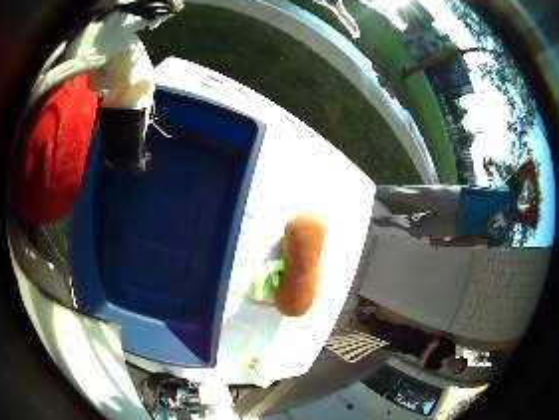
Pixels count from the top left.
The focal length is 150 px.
Out of the spot at pixel (172, 184) and the spot at pixel (372, 152), which is closer in?
A) the spot at pixel (172, 184) B) the spot at pixel (372, 152)
Answer: A
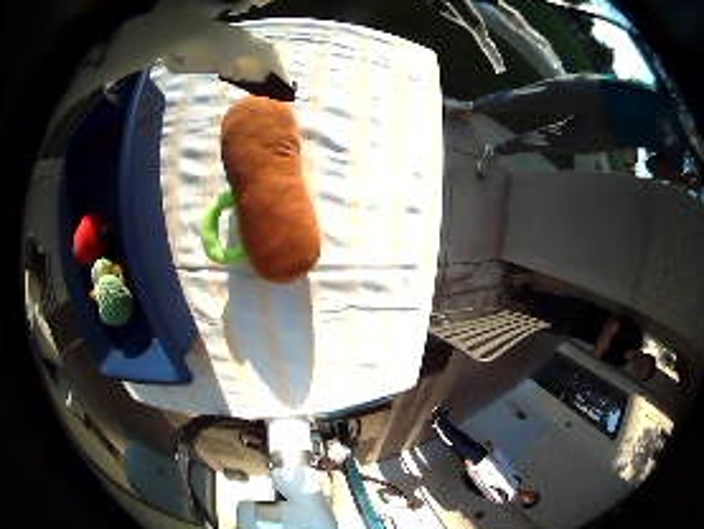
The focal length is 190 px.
Out of the spot at pixel (341, 153) and the spot at pixel (336, 347), which is closer in?
A) the spot at pixel (341, 153) B) the spot at pixel (336, 347)
Answer: A
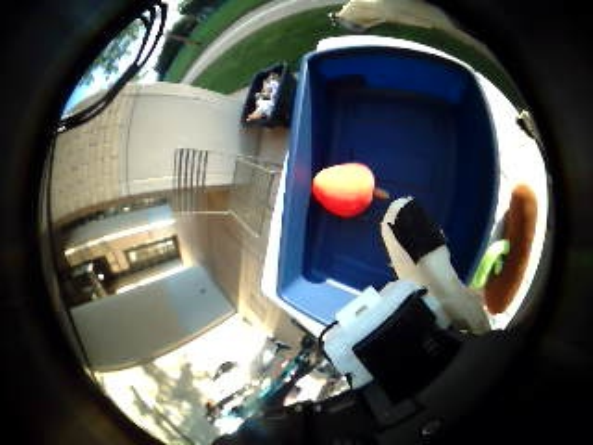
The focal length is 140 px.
Out of the spot at pixel (254, 256) and the spot at pixel (327, 267), which is closer in?
A) the spot at pixel (327, 267) B) the spot at pixel (254, 256)
Answer: A
